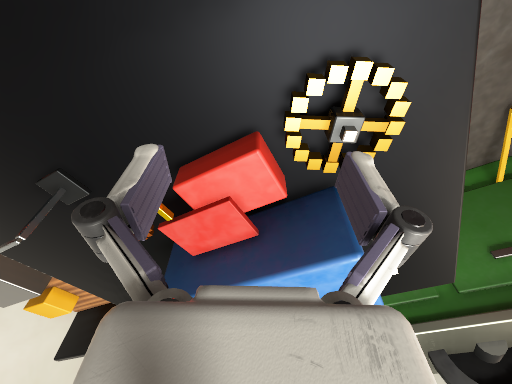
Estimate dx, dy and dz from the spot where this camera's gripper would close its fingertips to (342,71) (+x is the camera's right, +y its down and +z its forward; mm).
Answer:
(143, -183, 260)

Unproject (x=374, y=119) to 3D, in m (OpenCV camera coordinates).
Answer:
(0.231, -0.141, 0.469)

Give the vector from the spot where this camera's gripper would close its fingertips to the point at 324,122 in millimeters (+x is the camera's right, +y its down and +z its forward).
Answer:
(132, -119, 326)

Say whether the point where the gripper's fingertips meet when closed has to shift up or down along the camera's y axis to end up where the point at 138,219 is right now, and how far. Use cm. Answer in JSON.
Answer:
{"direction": "down", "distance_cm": 2.6}

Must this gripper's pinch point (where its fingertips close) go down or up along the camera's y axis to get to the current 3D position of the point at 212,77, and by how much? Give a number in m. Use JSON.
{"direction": "up", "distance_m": 0.198}

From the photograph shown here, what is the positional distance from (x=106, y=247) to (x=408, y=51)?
1.743ft

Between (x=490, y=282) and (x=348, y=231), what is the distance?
1.162m

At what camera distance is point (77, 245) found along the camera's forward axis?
815 millimetres

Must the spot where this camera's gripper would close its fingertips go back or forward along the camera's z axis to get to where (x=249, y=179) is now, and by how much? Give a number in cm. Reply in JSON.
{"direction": "forward", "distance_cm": 37.7}

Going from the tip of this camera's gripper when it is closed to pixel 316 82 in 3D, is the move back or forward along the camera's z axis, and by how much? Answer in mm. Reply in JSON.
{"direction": "forward", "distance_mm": 271}

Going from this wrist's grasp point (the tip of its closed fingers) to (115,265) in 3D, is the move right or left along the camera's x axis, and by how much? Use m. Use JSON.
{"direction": "left", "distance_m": 0.048}

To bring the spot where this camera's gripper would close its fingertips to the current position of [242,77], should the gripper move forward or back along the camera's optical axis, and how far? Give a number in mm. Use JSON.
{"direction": "forward", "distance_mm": 311}

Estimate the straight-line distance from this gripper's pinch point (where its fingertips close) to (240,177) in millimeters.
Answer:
374

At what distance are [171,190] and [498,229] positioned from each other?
5.376 feet

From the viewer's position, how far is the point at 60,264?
899 mm

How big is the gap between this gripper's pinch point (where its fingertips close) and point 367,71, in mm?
368

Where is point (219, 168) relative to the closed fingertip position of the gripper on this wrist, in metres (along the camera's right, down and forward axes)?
(-0.074, -0.033, 0.357)

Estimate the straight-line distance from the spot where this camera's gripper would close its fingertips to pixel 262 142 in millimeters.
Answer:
383

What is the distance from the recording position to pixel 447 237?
2.600 ft

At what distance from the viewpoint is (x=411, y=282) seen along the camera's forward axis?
1.010 m
